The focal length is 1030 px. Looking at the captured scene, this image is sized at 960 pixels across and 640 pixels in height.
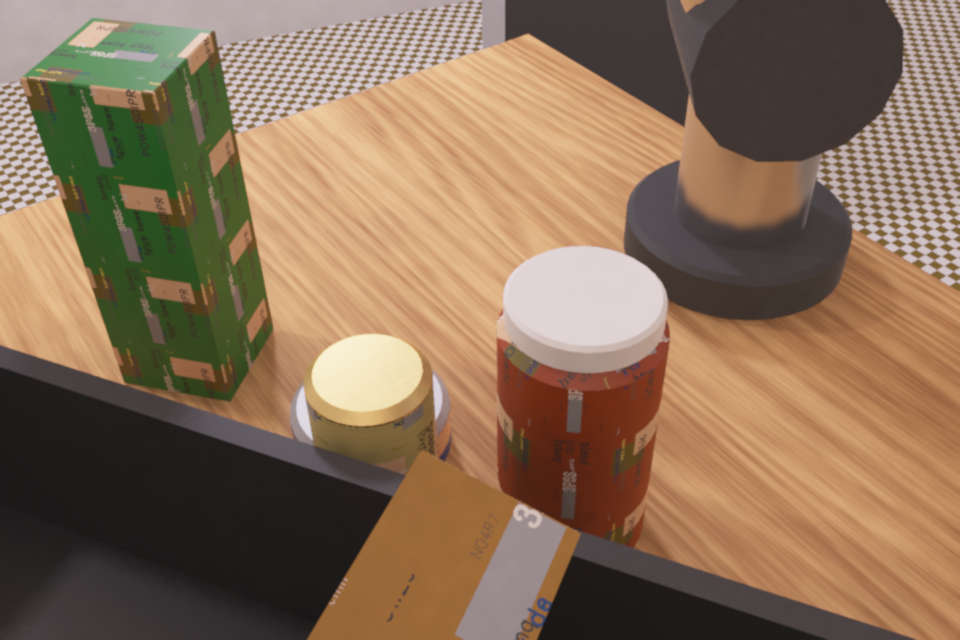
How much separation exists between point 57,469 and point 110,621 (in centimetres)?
7.6

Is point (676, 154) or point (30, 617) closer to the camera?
point (30, 617)

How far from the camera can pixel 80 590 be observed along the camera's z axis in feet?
1.631

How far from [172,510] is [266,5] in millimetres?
2480

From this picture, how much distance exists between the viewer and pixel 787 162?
597 mm

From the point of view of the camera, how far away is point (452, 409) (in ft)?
1.929

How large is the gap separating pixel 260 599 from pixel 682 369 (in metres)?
0.275

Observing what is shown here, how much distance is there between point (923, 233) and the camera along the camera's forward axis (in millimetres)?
2086

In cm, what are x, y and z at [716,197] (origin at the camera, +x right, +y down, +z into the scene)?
(14.3, -7.4, 62.1)

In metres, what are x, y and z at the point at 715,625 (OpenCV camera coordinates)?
(0.083, 0.107, 0.361)

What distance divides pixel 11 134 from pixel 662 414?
7.401 feet

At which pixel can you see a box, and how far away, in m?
(156, 200), 0.504 m

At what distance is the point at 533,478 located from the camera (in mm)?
459

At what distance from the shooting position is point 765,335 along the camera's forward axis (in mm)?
631

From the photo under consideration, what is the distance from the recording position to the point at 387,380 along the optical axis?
0.416 metres

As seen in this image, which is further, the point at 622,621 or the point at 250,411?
the point at 250,411

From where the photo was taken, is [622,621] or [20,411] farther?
[20,411]

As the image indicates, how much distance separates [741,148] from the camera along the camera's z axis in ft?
1.867
